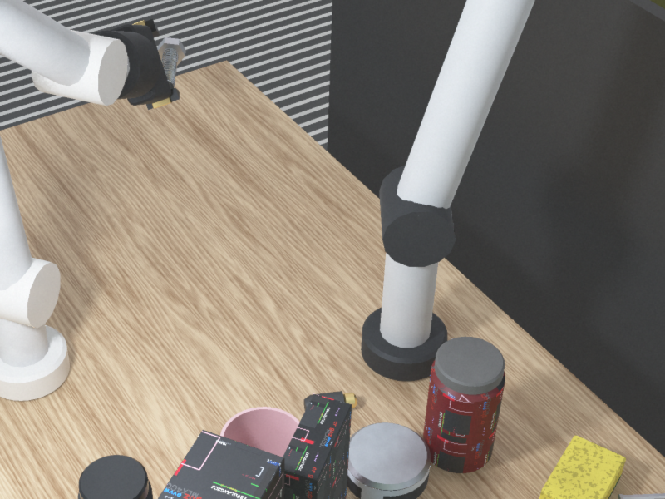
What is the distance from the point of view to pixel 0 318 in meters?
1.190

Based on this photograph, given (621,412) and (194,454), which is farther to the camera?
(621,412)

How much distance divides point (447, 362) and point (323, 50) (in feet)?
7.836

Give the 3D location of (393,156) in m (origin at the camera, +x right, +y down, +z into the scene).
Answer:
(0.095, -0.144, 1.845)

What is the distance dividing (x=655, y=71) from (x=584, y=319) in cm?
39.4

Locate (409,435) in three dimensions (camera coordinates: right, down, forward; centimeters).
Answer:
(7.6, 18.5, 117.9)

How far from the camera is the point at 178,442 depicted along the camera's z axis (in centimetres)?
120.9

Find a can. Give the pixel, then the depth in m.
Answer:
(387,462), 1.152 m

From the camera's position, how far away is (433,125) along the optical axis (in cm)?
109.8

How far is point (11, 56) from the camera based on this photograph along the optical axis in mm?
1068

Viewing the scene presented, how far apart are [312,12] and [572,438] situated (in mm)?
2564

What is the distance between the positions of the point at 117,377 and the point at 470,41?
530mm

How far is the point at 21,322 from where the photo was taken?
46.27 inches

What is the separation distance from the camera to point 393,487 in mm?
1132

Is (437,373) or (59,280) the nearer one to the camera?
(437,373)

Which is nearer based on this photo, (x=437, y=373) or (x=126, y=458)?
(x=126, y=458)

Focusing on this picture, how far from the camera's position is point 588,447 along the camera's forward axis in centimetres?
118.1

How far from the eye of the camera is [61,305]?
1.356 m

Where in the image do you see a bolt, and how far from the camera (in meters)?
(171, 57), 1.461 meters
